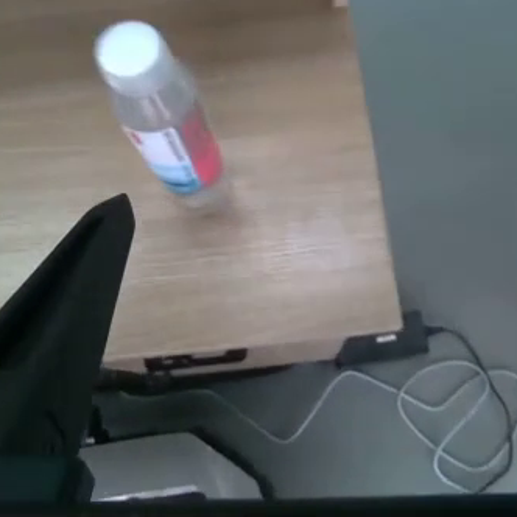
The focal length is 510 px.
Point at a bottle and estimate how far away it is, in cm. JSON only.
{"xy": [151, 81], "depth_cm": 29.0}
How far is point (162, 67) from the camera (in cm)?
29.0
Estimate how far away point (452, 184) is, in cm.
128.0
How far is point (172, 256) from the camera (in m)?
0.455
